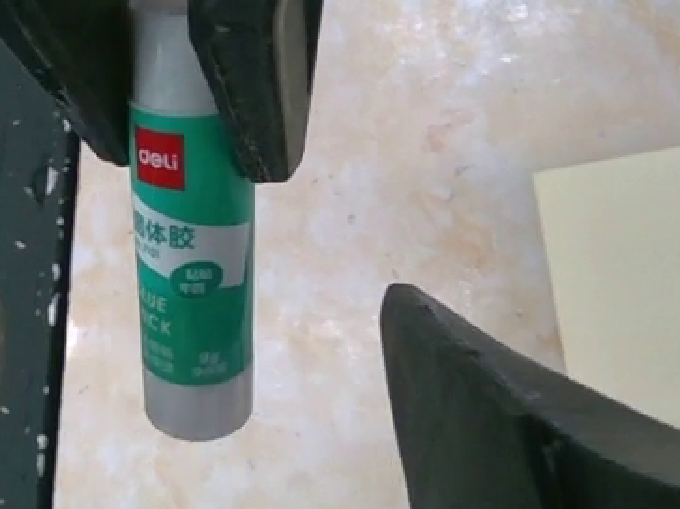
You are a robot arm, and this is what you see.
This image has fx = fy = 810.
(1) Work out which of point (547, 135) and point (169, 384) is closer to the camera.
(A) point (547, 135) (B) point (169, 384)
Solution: (B) point (169, 384)
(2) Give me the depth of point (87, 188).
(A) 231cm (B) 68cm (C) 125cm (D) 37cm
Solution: (D) 37cm
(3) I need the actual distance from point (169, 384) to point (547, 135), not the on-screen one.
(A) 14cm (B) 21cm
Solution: (B) 21cm
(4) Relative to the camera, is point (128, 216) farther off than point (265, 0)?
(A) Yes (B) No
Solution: (A) Yes
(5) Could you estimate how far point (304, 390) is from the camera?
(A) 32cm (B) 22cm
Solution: (A) 32cm
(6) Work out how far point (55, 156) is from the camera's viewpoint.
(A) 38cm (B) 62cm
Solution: (A) 38cm
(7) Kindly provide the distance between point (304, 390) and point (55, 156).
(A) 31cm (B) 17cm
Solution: (B) 17cm
